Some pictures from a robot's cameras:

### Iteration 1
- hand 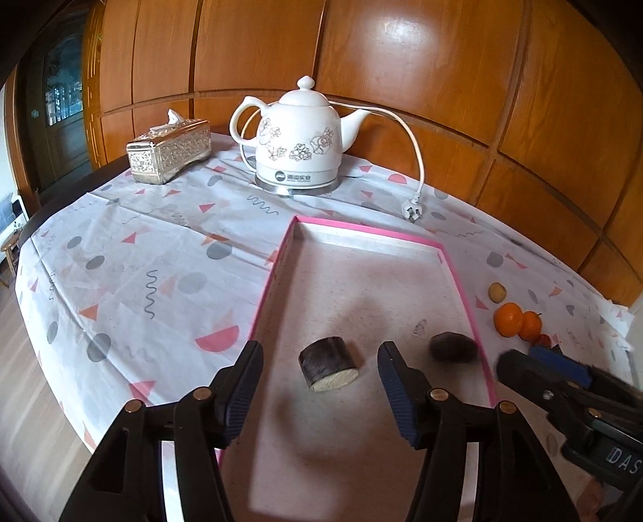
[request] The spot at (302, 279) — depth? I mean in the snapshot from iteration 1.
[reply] 0.243 m
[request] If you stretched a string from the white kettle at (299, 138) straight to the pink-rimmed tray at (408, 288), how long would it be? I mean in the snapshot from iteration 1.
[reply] 0.256 m

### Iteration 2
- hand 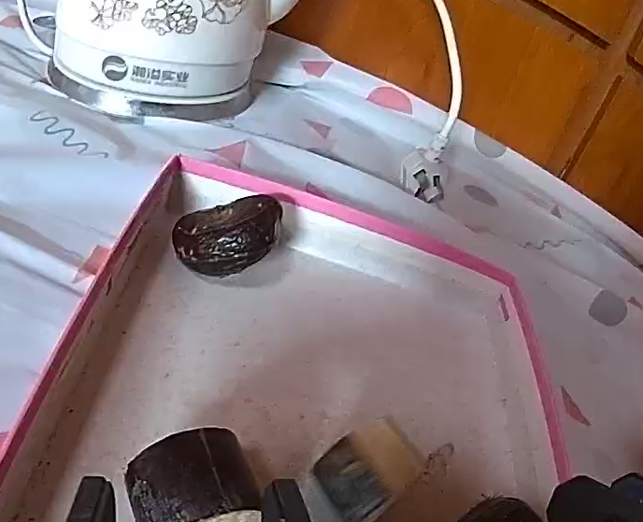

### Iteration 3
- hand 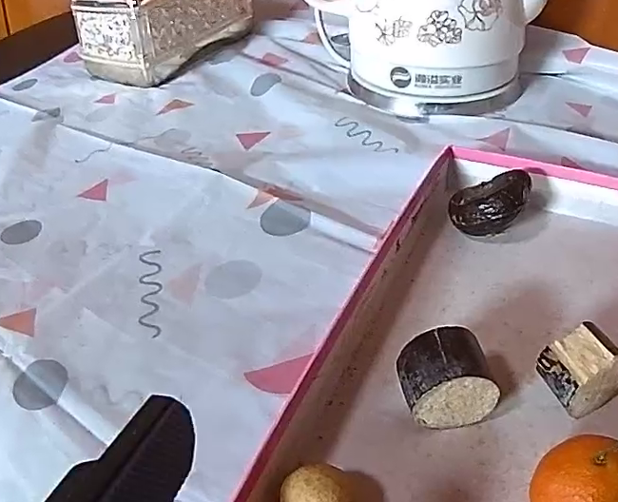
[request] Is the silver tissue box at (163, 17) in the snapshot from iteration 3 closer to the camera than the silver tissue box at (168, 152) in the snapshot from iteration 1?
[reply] nope
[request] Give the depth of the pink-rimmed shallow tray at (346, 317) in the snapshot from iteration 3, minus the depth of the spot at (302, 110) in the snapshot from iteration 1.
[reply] -0.058 m
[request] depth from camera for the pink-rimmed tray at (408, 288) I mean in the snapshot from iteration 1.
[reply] 0.255 m
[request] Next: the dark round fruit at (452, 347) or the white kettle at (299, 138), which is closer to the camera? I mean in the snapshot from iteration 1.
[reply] the dark round fruit
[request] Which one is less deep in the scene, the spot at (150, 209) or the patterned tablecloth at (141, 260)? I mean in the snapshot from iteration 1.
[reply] the patterned tablecloth at (141, 260)
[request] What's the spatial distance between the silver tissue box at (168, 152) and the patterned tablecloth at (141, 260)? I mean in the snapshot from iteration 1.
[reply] 0.264 m
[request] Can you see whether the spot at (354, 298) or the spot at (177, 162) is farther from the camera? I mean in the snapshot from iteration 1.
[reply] the spot at (177, 162)
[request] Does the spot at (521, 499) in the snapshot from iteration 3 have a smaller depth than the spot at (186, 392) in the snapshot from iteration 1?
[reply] nope
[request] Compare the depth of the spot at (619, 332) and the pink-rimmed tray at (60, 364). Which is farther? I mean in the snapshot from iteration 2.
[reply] the spot at (619, 332)
